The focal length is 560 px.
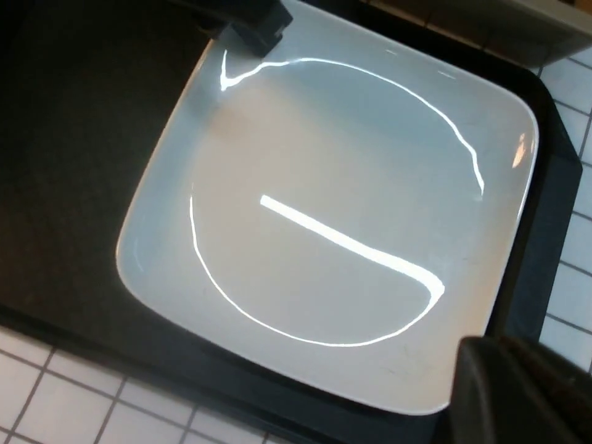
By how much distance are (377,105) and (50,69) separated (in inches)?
8.97

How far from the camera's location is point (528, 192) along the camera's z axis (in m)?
0.390

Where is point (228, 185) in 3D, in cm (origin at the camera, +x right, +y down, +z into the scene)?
(-4.6, -2.4, 37.7)

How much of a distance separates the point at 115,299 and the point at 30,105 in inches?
5.73

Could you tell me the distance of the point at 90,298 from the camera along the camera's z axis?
35.2 cm

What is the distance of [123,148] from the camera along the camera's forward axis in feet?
1.241

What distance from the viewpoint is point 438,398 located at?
35.2cm

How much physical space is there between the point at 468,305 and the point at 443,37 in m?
0.200

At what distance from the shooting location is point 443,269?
0.379 m

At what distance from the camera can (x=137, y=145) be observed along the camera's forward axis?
0.380 metres

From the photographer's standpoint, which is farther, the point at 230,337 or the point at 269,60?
the point at 269,60

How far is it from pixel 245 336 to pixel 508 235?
190 millimetres

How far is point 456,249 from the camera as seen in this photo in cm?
38.3

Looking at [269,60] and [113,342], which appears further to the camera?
[269,60]

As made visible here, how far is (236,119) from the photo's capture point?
0.388 metres

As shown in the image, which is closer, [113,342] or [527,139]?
[113,342]

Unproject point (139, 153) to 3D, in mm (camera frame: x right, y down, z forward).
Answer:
(-106, -46, 379)

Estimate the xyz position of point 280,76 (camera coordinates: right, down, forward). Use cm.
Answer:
(-1.1, -10.3, 39.9)

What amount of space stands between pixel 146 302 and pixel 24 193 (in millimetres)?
110

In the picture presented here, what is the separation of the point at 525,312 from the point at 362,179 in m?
0.136

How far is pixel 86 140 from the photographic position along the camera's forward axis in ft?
1.236
